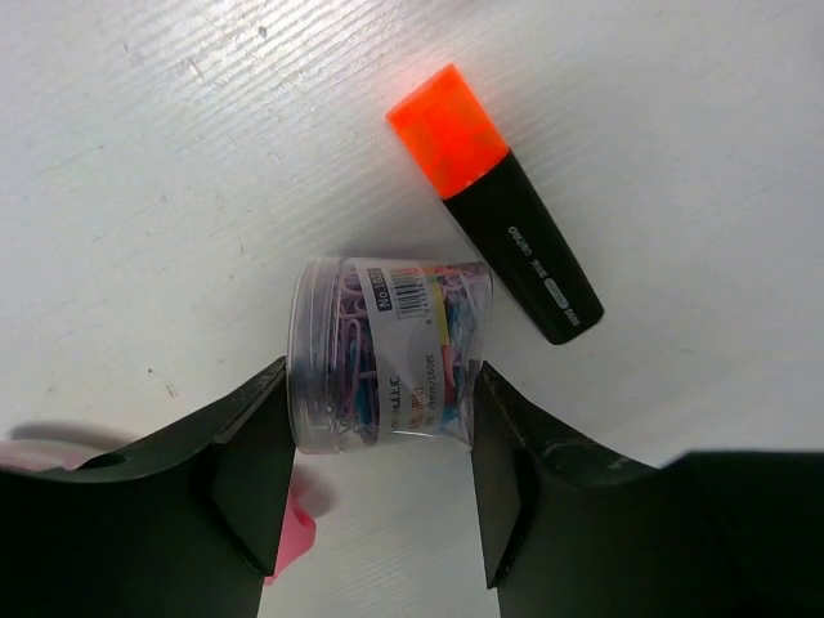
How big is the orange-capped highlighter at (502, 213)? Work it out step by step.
True size ≈ 10.3 cm
Edge pixels: (418, 88), (581, 332)
Apparent size = √((581 − 418)² + (332 − 88)²) = 293 px
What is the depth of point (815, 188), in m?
0.180
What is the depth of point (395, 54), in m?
0.159
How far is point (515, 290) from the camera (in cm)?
18.2
